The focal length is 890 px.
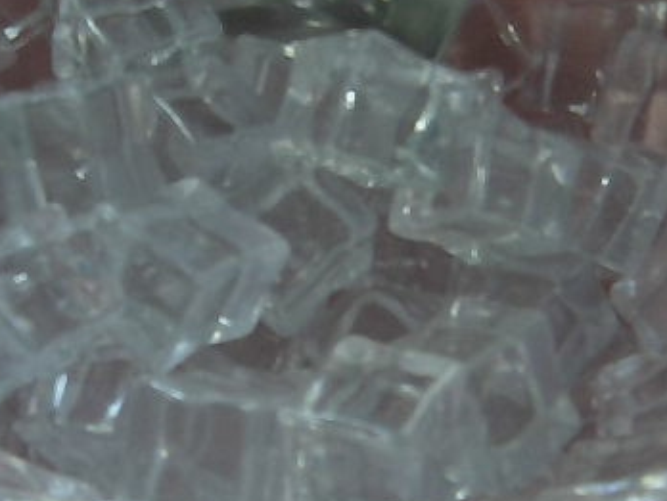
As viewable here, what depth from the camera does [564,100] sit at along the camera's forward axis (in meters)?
0.194

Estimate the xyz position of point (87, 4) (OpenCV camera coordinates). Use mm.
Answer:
(-42, -41, 149)

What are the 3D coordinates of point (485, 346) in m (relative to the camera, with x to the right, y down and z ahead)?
(0.024, 0.015, 0.141)

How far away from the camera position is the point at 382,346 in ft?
0.456

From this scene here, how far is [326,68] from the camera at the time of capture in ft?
0.489

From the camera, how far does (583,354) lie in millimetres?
154

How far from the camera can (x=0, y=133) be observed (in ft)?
0.463

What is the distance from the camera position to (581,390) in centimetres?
15.0

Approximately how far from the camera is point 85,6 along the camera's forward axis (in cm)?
14.9

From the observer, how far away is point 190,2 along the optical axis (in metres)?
0.155

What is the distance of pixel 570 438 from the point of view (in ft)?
0.458
